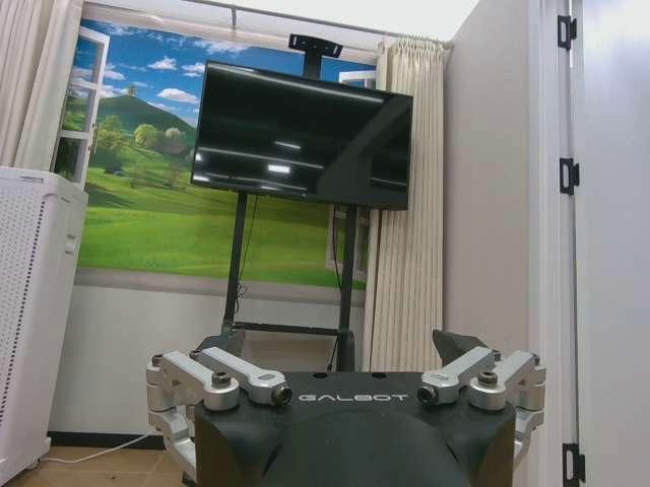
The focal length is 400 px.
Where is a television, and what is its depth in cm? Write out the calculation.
Location: (299, 134)
Edge pixels: (198, 123), (409, 152)
Size in pixels = sqrt((409 - 198)^2 + (152 - 123)^2) = 213 px
Actual size: about 96.3 cm
Distance from the camera = focal length * actual size / size in pixels = 400 * 96.3 / 213 = 180.8 cm
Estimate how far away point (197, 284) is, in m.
1.879
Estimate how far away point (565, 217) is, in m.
1.343
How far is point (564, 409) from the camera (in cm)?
123.2
